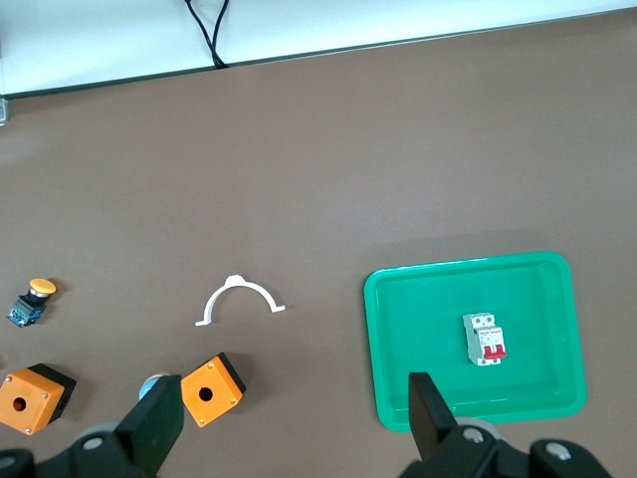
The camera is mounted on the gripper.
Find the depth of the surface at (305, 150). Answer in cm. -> 67cm or so.
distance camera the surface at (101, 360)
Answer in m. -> It's 0.66m away.
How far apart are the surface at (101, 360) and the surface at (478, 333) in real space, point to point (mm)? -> I'd say 631mm.
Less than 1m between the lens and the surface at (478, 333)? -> Yes.
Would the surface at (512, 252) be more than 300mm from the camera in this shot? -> Yes.
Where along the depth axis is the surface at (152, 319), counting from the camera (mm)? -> Close to 664mm.
